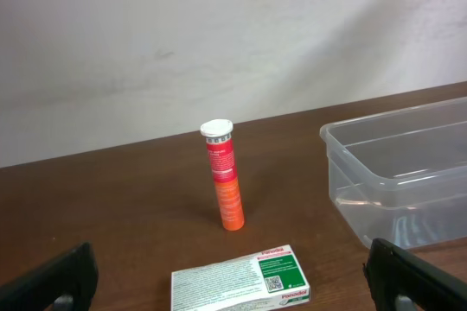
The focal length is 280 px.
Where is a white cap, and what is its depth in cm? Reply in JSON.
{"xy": [217, 128], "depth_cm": 28.5}
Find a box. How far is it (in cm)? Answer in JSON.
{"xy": [419, 159], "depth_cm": 38.2}
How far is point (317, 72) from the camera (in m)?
0.614
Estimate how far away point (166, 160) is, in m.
0.537
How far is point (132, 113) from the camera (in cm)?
60.3
